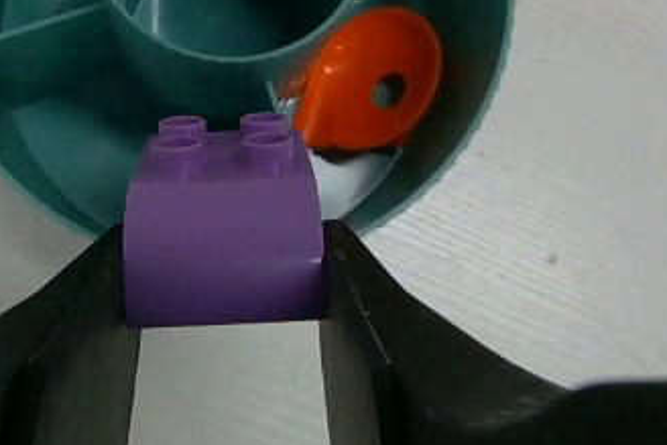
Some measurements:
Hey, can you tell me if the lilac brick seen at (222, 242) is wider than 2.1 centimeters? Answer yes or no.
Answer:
yes
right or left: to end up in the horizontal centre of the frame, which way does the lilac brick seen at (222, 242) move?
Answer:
right
